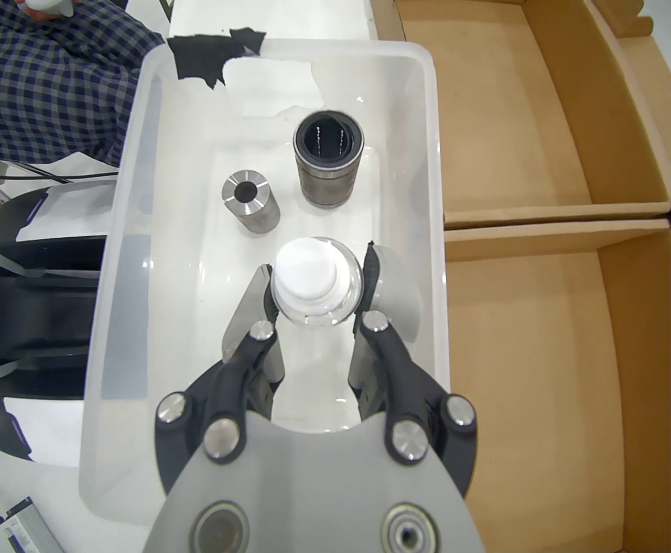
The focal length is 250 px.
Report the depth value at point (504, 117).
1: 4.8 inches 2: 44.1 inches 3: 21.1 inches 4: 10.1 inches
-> 4
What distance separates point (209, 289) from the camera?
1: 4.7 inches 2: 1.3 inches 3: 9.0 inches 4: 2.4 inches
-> 3
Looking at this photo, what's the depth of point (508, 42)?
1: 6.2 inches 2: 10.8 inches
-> 2
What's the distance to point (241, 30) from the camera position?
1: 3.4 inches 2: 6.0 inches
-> 2
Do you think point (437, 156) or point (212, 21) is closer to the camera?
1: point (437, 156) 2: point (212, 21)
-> 1
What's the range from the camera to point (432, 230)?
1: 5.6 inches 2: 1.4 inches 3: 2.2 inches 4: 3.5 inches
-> 1
